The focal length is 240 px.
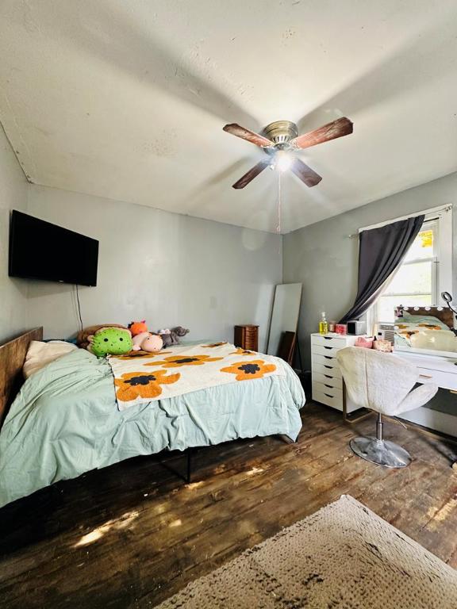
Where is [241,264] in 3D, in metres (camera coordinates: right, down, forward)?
(0.23, -0.70, 4.26)

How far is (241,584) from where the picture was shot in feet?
3.66

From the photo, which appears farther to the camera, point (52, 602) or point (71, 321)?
point (71, 321)

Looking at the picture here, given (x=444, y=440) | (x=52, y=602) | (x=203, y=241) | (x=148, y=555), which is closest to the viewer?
(x=52, y=602)

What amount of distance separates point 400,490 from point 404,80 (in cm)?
263

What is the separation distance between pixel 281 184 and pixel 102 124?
1798mm

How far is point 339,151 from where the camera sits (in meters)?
2.17

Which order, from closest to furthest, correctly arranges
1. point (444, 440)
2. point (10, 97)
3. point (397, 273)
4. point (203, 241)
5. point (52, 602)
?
point (52, 602) < point (10, 97) < point (444, 440) < point (397, 273) < point (203, 241)

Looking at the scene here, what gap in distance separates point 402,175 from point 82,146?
3.12 m

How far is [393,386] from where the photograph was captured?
6.10 ft

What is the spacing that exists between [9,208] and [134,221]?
1.41 m

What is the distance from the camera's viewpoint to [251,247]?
4.37 m

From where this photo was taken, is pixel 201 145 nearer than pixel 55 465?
No

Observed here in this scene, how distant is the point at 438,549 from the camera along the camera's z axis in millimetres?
1277

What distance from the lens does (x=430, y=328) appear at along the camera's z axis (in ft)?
8.42

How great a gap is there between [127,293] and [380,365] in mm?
2962

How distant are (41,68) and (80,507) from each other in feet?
8.72

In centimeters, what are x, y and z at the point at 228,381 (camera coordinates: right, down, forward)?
(0, 61, 193)

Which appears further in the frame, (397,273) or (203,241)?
(203,241)

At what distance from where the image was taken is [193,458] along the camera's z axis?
204 cm

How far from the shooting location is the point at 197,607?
3.39 feet

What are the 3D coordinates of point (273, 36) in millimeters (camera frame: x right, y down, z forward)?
(227, -1361, 1240)

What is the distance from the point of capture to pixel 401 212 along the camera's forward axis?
290 centimetres
